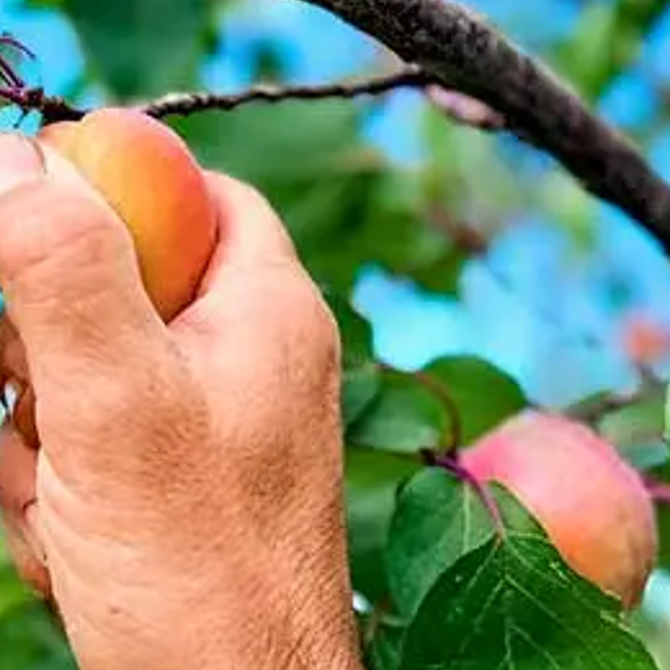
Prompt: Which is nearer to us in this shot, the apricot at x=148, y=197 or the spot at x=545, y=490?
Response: The apricot at x=148, y=197

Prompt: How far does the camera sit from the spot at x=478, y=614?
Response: 56.5 cm

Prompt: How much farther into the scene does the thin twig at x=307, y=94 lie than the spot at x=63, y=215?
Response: 8.6 cm

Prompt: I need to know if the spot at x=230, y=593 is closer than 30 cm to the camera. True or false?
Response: False

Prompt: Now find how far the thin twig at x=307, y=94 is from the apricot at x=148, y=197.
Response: 6.9 cm

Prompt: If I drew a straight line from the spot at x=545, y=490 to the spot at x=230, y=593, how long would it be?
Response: 12.3 cm

